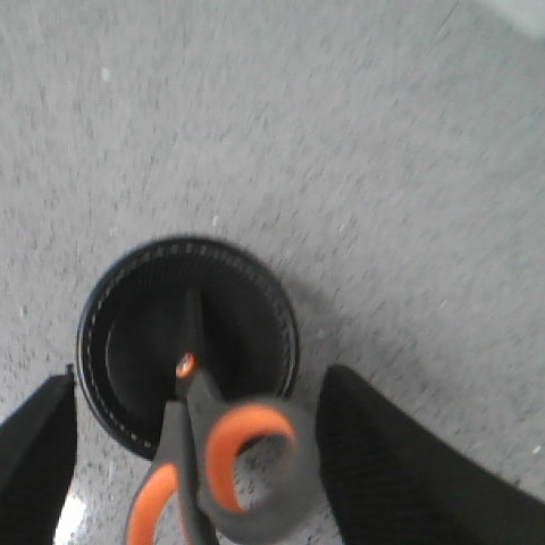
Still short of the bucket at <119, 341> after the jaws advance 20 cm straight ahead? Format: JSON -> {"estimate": false}
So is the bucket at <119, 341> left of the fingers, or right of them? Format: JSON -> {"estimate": "left"}
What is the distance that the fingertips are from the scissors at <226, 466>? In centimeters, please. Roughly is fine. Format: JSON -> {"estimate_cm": 3}
